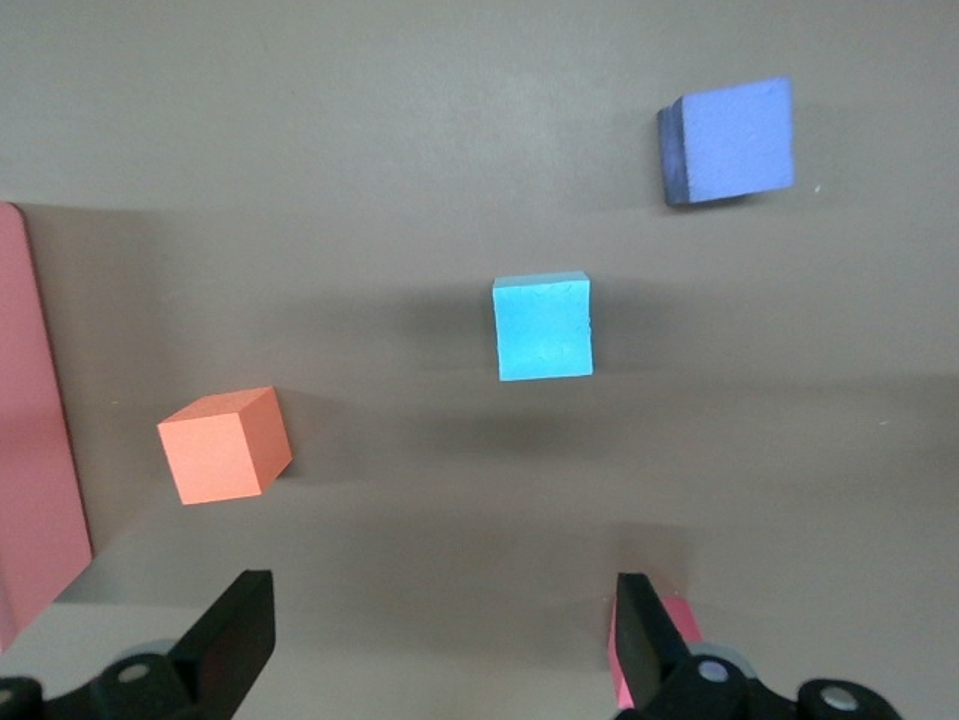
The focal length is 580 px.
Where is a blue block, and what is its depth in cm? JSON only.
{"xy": [727, 135], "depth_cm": 32.4}
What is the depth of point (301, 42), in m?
0.379
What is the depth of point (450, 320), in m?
0.422
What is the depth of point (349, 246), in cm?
41.3
